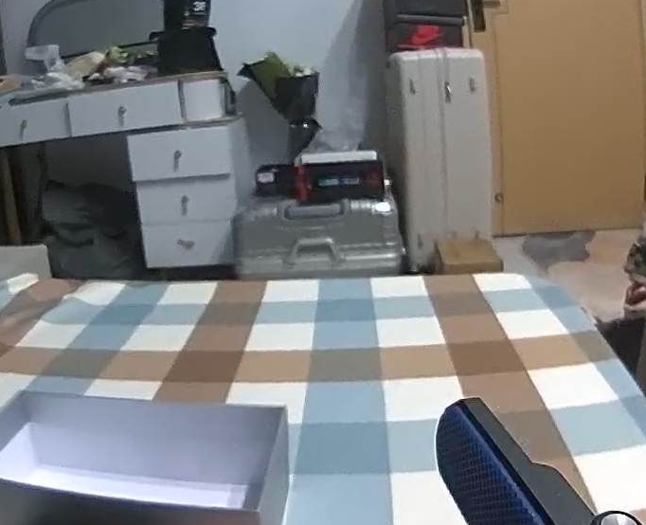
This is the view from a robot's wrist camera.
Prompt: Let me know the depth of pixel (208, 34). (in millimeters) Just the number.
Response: 1780

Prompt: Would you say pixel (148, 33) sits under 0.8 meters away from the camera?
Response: No

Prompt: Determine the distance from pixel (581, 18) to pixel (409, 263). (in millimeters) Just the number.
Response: 1280

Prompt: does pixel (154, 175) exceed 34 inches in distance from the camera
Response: Yes

